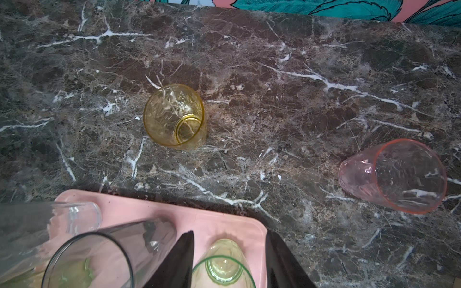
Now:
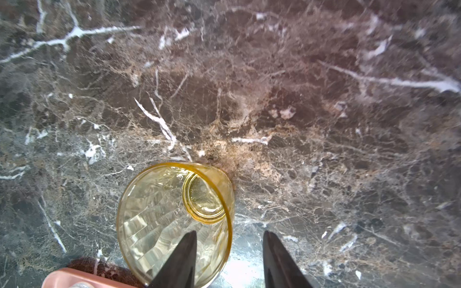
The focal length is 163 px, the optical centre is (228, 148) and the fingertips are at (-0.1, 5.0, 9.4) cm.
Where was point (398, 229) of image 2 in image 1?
[299, 149]
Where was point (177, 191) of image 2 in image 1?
[170, 131]
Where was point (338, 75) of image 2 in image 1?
[266, 69]
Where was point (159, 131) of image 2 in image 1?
[160, 95]
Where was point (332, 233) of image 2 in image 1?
[264, 153]
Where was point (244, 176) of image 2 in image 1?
[214, 122]
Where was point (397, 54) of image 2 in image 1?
[294, 61]
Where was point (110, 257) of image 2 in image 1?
[113, 182]
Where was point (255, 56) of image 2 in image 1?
[223, 56]
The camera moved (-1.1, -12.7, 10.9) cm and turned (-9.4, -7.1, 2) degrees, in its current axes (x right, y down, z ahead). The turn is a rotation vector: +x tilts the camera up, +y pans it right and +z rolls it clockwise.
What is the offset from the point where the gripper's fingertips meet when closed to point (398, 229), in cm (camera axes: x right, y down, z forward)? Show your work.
Same point in image 1: (299, 149)
Lens distortion: small
With the camera's turn undone = (299, 149) rotated by (9.4, 7.1, -2) degrees = (325, 118)
Shift in y = 118 - 229 = -111 px
Pixels from centre = 118 - 148 = -30 px
Depth = (focal length · move down - pixels from centre · move ahead) / shift = (163 · (-12.7) - (-30) · 10.9) / (-111) = (-2070.1 - (-327)) / (-111) = -1743.1 / (-111) = 15.7 cm
Right of the camera ≈ 16.5 cm
Down from the camera ≈ 7.3 cm
From the fingertips = (right, down, depth) - fingertips = (16.5, 7.3, 15.7) - (-0.1, 5.0, 9.4) = (16.6, 2.3, 6.3) cm
Would closing now pinch that exact spot? no
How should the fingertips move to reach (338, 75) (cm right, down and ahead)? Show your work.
Same point in image 1: (266, 69)
Lens distortion: small
With the camera's turn undone = (266, 69) rotated by (9.4, 7.1, -2) degrees = (290, 27)
Shift in x = 290 - 338 = -48 px
Pixels from centre = 290 - 228 = 62 px
Depth = (focal length · move right - pixels from centre · move ahead) / shift = (163 · (-1.1) - 62 · 10.9) / (-48) = (-179.3 - 675.8) / (-48) = -855.1 / (-48) = 17.8 cm
Right of the camera ≈ 12.1 cm
Down from the camera ≈ -7.6 cm
From the fingertips = (right, down, depth) - fingertips = (12.1, -7.6, 17.8) - (-0.1, 5.0, 9.4) = (12.2, -12.6, 8.4) cm
Would closing now pinch that exact spot? no
